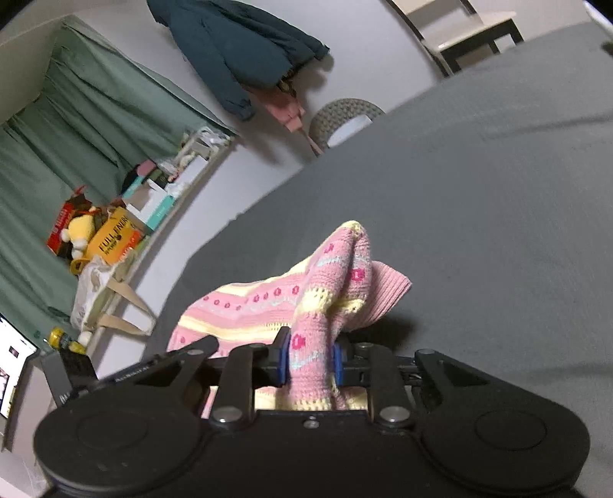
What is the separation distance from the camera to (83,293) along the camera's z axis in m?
0.770

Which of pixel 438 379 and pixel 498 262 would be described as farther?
pixel 498 262

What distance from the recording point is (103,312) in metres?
0.644

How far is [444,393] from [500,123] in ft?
1.042

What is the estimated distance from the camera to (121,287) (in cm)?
67.3

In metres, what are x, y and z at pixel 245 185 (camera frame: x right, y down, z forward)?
(-0.307, -0.370, 1.265)

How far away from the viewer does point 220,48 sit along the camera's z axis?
2.982 ft

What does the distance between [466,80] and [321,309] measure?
1.509ft

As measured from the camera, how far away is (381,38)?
3.644ft

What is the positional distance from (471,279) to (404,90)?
156.8cm

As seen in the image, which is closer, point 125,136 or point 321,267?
point 321,267

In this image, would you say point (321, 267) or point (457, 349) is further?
point (457, 349)

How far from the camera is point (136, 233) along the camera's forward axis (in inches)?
40.99

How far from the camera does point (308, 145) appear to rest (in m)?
1.640

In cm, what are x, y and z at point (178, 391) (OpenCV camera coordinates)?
(-3.4, 3.2, 6.2)

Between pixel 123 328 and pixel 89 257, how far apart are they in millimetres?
560

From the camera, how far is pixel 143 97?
1.007 metres
